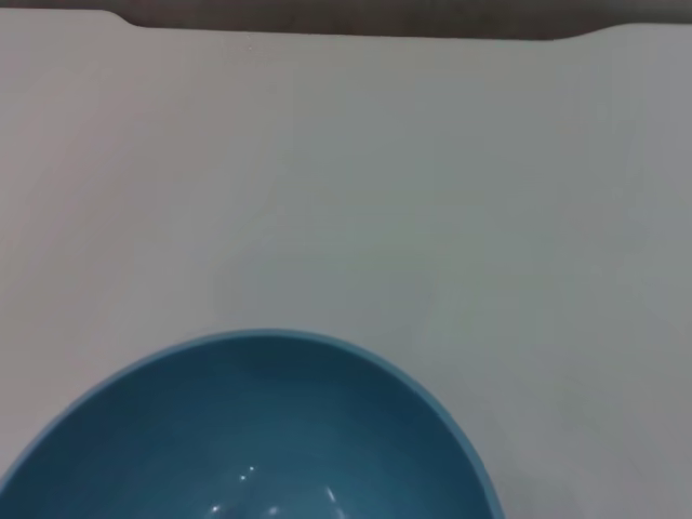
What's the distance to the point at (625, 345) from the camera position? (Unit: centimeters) 28.2 cm
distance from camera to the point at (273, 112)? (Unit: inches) 17.2 in
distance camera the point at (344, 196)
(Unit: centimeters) 37.2 cm
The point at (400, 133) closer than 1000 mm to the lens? yes
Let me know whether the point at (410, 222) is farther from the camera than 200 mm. yes
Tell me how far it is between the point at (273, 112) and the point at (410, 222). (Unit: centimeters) 14.4 cm
